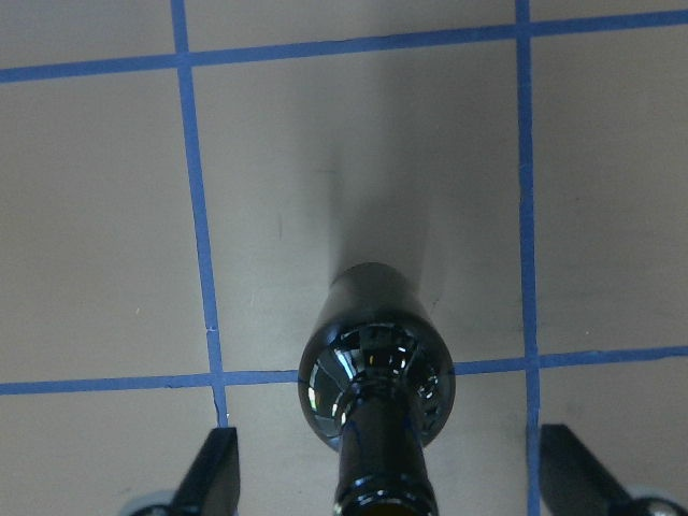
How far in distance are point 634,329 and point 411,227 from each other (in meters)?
0.184

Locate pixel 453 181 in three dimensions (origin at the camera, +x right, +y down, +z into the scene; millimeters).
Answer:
(75, -55, 360)

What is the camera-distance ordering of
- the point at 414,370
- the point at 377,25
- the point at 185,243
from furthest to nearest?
the point at 185,243 → the point at 377,25 → the point at 414,370

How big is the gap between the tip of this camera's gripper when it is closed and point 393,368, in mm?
48

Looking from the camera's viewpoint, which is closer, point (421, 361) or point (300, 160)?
point (421, 361)

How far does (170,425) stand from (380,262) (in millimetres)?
210

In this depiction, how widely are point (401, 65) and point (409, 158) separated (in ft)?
0.213

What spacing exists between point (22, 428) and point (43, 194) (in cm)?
19.1

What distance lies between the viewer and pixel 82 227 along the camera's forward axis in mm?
373

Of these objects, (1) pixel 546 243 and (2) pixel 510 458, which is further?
(2) pixel 510 458

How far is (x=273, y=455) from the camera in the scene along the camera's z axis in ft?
1.295

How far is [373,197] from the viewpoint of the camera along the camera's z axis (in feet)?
1.191

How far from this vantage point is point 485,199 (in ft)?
1.183

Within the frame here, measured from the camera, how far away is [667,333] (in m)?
0.371

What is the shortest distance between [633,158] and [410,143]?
0.159 metres

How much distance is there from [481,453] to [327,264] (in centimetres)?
19.1

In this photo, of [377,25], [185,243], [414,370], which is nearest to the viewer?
[414,370]

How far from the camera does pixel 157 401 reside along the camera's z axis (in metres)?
0.391

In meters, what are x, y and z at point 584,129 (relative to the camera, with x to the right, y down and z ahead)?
(0.166, -0.090, 0.351)

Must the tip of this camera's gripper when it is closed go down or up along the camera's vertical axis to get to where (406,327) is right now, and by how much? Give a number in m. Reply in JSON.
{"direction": "up", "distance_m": 0.027}

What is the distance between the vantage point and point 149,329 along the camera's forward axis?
38.3 centimetres

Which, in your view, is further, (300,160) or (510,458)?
(510,458)

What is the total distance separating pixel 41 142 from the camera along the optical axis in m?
0.365

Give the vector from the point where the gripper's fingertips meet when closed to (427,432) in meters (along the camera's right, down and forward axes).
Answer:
(0.022, 0.017, 0.054)

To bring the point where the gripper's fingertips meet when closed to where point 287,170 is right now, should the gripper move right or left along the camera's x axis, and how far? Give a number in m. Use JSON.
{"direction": "left", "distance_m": 0.056}

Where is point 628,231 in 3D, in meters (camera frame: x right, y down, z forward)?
(0.203, -0.018, 0.361)

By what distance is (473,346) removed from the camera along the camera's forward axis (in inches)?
14.83
